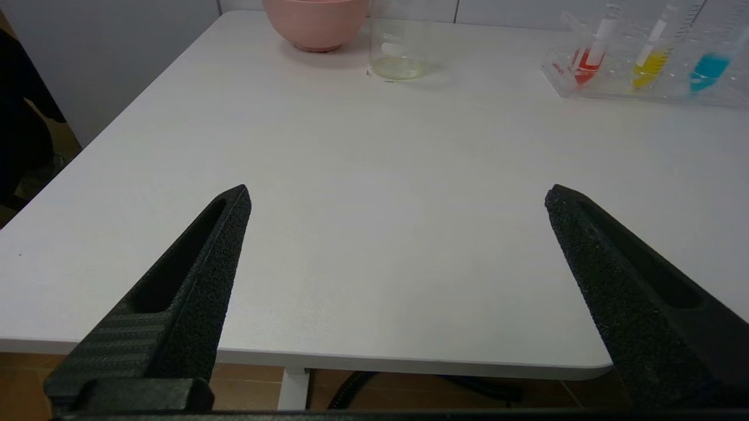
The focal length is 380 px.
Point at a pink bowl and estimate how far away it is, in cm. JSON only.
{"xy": [316, 23], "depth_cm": 46.8}
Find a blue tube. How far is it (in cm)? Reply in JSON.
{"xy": [711, 62], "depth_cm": 44.9}
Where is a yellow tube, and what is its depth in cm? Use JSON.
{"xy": [652, 56], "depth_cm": 45.0}
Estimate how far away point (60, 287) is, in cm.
24.1
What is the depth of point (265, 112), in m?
0.401
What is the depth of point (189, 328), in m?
0.078
